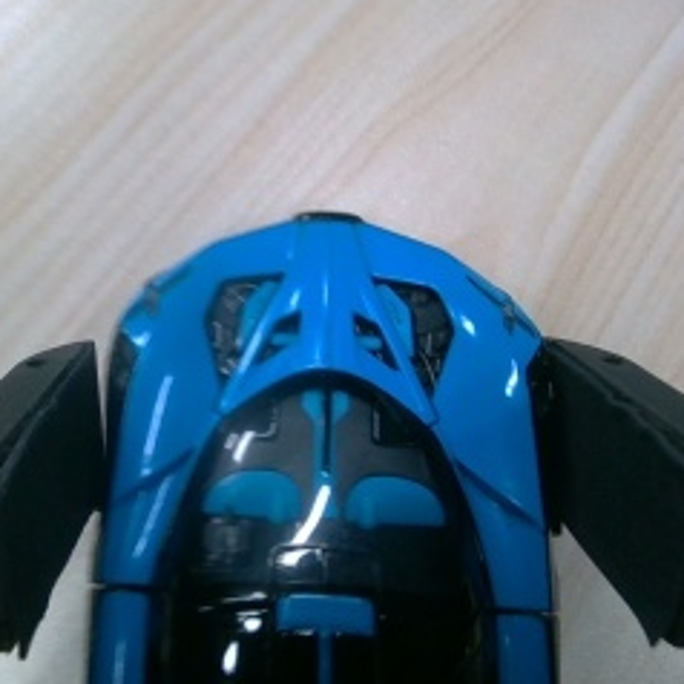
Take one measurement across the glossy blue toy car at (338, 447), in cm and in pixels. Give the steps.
Real size ~ 5.4 cm
Opposite edges: (111, 446), (534, 449)
Size in the image = sqrt((534 - 111)**2 + (449 - 446)**2) = 423 px
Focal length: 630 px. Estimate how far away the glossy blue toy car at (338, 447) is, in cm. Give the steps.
Distance = focal length * real size / size in the image = 630 * 5.4 / 423 = 8.0 cm
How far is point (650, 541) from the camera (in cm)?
7.0
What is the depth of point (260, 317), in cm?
9.9
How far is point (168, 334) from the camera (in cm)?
9.3
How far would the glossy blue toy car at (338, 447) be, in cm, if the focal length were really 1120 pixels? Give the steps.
Distance = focal length * real size / size in the image = 1120 * 5.4 / 423 = 14.3 cm
